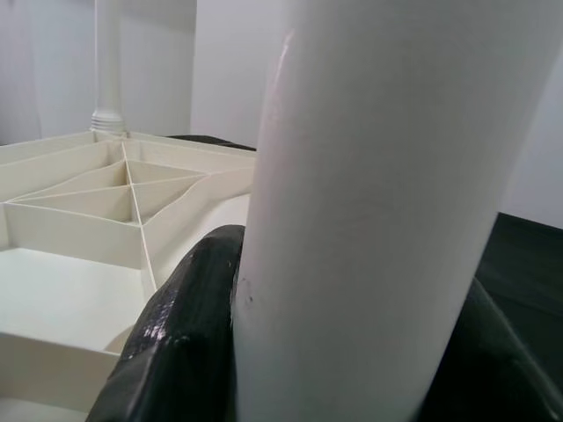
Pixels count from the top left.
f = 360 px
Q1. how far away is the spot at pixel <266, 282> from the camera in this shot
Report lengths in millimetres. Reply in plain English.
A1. Its depth is about 55 millimeters.

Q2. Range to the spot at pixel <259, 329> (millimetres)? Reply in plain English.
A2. Maybe 56 millimeters.

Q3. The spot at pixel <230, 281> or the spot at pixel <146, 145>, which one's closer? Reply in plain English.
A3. Going with the spot at pixel <230, 281>.

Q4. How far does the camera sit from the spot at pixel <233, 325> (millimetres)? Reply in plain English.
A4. Approximately 60 millimeters.

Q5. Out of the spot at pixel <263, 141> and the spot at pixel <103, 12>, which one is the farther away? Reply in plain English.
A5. The spot at pixel <103, 12> lies farther out.

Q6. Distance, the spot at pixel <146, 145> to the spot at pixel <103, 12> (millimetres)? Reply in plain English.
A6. The distance is about 171 millimeters.

